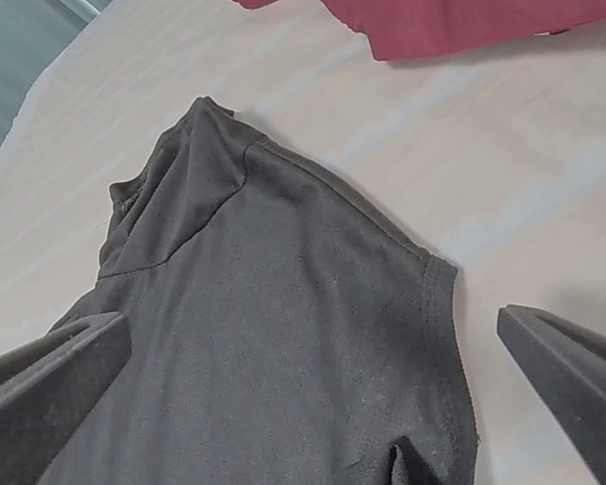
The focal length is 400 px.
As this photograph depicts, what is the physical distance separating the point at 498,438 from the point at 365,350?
5.9cm

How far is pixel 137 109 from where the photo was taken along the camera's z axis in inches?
16.55

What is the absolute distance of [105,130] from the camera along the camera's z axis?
46.0cm

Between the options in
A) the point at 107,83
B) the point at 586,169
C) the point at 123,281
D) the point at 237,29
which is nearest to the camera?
the point at 586,169

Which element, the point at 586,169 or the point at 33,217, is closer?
the point at 586,169

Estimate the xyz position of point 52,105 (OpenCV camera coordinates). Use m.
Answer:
(-0.573, -0.276, 0.780)

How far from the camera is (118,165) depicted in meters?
0.387

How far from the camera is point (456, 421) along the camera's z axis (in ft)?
0.441

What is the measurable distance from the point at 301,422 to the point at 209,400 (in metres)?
0.056

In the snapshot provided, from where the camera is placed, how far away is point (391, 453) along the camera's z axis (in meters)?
0.145

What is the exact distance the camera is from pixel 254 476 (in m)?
0.173

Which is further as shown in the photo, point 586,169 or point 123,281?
point 123,281

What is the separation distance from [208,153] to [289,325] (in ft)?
0.390

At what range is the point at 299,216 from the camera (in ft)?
0.675

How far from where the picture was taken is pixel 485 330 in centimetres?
14.4

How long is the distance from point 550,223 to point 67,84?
0.976 metres

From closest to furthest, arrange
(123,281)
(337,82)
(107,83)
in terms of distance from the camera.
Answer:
1. (337,82)
2. (123,281)
3. (107,83)

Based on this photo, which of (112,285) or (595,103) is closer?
(595,103)

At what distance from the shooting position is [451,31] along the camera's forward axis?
0.155m

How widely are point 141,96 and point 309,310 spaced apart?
1.205 feet

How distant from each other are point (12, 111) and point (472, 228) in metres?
2.198

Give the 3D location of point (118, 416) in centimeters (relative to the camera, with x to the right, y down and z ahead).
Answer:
(-11.0, 11.1, 23.7)

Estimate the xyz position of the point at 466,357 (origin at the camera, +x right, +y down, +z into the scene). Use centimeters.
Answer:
(5.9, 4.4, 14.5)
